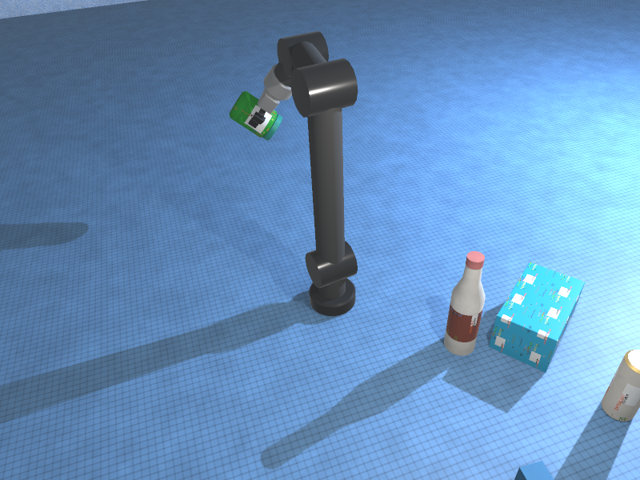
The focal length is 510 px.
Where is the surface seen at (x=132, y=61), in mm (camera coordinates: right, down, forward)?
(-909, -866, 2463)

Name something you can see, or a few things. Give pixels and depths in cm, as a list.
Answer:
- box (536, 316): 95.2 cm
- jar (248, 111): 118.7 cm
- bottle (466, 308): 92.1 cm
- can (624, 389): 83.3 cm

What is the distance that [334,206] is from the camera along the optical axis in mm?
944

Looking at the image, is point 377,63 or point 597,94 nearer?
point 597,94

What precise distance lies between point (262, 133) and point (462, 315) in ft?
2.056

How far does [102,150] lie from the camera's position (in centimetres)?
175.4

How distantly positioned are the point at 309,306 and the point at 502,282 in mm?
444

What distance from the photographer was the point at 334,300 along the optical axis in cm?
108.8

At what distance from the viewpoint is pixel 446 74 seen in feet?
7.033

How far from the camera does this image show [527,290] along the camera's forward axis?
3.299 ft

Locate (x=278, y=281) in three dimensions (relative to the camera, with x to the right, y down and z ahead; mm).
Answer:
(-99, 97, 1195)

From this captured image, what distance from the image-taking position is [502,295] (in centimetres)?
112.5

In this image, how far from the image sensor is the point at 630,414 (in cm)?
85.9

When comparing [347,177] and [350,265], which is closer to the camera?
[350,265]

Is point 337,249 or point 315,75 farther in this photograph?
point 337,249

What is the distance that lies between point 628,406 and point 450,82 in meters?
1.542

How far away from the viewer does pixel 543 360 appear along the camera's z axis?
0.948 m

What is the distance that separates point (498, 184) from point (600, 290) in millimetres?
454
